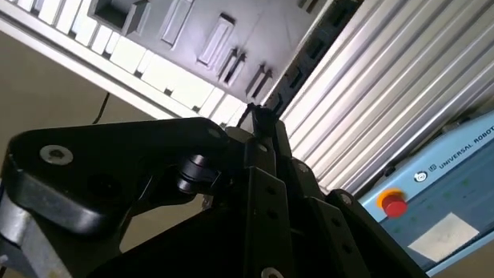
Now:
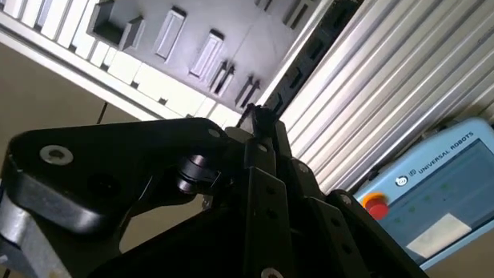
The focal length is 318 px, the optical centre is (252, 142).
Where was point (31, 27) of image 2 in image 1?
[28, 11]
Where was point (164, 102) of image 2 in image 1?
[170, 92]
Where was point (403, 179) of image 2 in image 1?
[423, 175]
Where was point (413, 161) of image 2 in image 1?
[433, 156]
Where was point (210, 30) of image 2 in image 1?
[220, 14]
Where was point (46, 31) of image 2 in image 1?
[43, 15]
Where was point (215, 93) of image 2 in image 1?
[225, 82]
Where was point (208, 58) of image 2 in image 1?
[217, 44]
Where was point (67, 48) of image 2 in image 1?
[67, 34]
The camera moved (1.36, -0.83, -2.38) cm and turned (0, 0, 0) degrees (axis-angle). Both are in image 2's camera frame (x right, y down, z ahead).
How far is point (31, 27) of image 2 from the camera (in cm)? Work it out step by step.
Same point in image 1: (28, 11)
Lens distortion: small
Corrected for the turn = (28, 11) rotated by (0, 0, 0) degrees = (28, 11)
Shift in y = 11 - 27 = -16 px
Pixels from centre = 11 - 142 = -131 px
Depth = (focal length * move down - pixels from centre * move ahead) / shift = (318 * (-0.83) - (-131) * (-2.38)) / (-16) = (-263.94 - 311.78) / (-16) = -575.72 / (-16) = 36.0 cm
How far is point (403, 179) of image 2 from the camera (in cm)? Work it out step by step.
Same point in image 1: (423, 175)
Lens distortion: small
Corrected for the turn = (423, 175) rotated by (0, 0, 0) degrees = (423, 175)
Shift in x = 423 - 403 = 20 px
Pixels from centre = 423 - 252 = 171 px
Depth = (focal length * move right - pixels from centre * move ahead) / shift = (318 * 1.36 - 171 * (-2.38)) / 20 = (432.48 - (-406.98)) / 20 = 839.46 / 20 = 42.0 cm
